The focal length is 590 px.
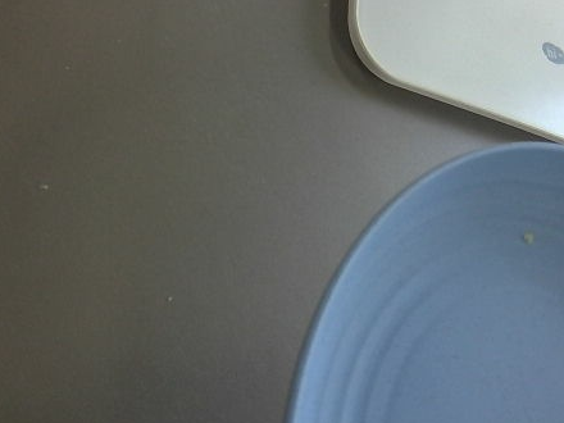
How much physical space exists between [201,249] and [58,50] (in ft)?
0.36

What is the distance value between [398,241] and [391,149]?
0.571 feet

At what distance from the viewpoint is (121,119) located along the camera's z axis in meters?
0.27

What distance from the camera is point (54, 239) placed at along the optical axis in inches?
9.53

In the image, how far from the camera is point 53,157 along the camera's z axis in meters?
0.25

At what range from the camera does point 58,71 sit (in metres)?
0.26

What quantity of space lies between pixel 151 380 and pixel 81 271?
5.6 cm

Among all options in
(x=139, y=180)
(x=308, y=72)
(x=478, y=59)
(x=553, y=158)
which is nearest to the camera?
(x=553, y=158)

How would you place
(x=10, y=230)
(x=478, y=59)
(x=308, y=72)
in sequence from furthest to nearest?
(x=478, y=59), (x=308, y=72), (x=10, y=230)

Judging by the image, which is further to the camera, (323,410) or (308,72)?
(308,72)

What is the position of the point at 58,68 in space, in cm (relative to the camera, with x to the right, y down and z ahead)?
(-9.9, -6.3, 25.5)

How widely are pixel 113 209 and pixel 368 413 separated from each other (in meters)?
0.14

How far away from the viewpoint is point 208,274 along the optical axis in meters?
0.28

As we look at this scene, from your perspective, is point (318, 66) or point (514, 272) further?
point (318, 66)

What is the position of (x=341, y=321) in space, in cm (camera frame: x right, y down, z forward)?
(1.7, 3.2, 18.0)

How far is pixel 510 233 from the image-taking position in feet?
0.69

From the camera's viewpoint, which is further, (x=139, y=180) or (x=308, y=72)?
(x=308, y=72)

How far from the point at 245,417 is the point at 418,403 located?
105 millimetres

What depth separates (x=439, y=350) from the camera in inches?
7.91

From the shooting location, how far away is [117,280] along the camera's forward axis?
25.4 cm

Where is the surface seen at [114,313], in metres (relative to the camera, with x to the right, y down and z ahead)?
(-0.071, 0.043, 0.251)

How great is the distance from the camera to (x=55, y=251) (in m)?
0.24

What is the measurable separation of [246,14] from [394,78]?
97mm
